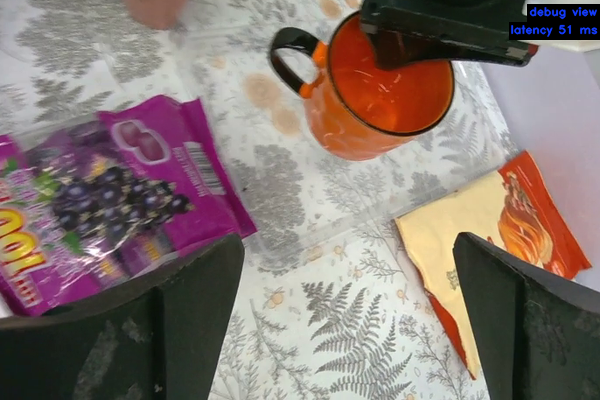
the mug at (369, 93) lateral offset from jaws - right 0.6 in
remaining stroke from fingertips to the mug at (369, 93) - 6.7 in
